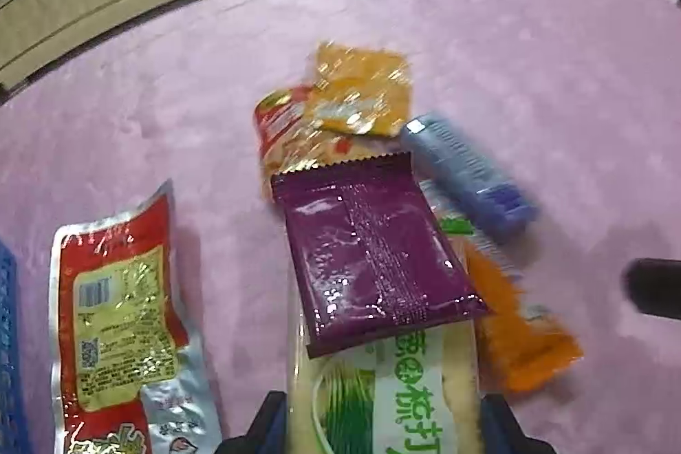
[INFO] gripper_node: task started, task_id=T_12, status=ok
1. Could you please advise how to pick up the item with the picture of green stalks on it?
Please grip it gently by its sides and avoid squeezing hard, as its contents could be crushed.
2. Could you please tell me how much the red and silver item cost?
I'm sorry, but the price of the red and silver item can't be told from this photo.
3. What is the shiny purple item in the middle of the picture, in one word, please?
Packet
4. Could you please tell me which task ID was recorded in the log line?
The task ID recorded in the log line is T_12.
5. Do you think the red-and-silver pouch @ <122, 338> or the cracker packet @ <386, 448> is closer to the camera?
The cracker packet
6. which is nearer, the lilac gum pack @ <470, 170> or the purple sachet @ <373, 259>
The purple sachet
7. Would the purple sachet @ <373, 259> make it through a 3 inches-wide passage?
Yes
